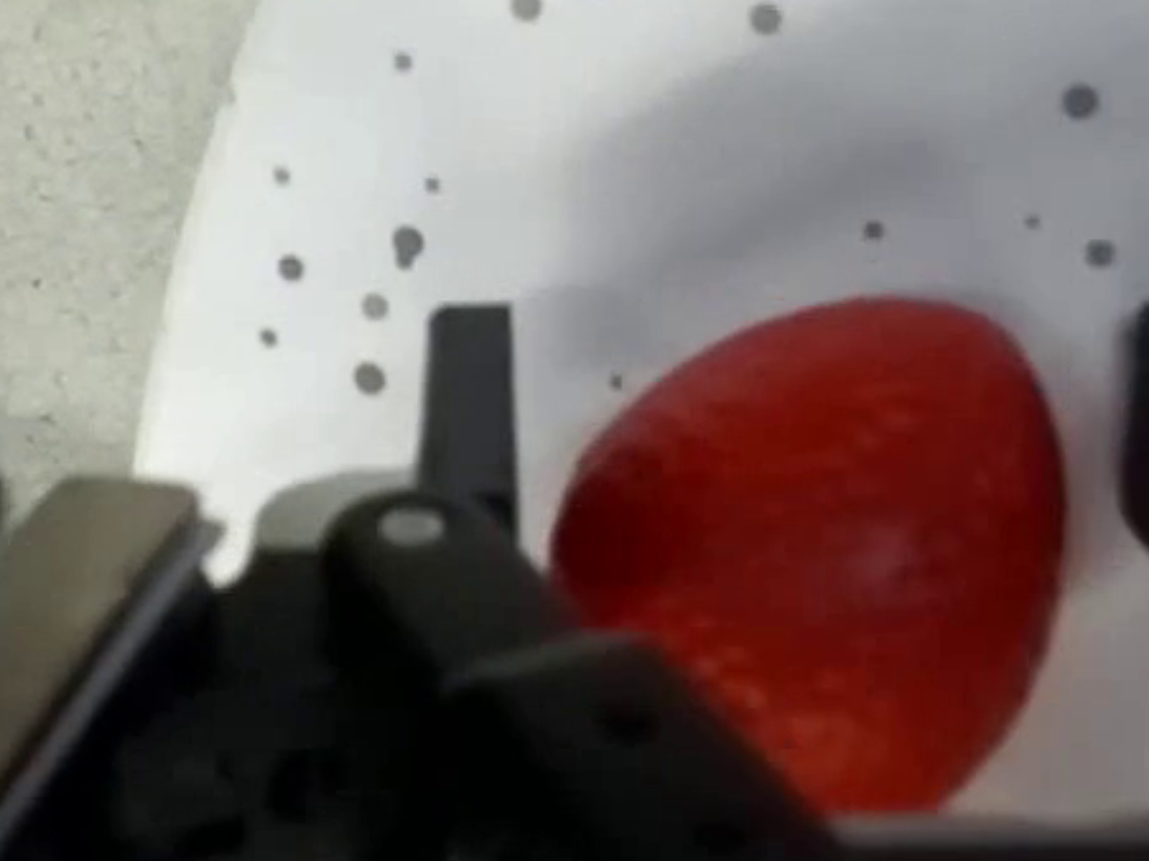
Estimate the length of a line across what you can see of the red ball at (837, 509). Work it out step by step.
Real span ≈ 4.1 cm
Endpoints: (674, 371), (1033, 676)
Span in pixels = √((1033 - 674)² + (676 - 371)²) = 471 px
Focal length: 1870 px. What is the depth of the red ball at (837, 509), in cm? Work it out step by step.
Distance = focal length · real span / span in pixels = 1870 · 4.1 / 471 = 16.3 cm
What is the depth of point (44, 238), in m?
0.866
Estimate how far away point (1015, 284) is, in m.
0.174
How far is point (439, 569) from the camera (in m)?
0.117
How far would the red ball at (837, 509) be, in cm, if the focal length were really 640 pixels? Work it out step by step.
Distance = focal length · real span / span in pixels = 640 · 4.1 / 471 = 5.6 cm
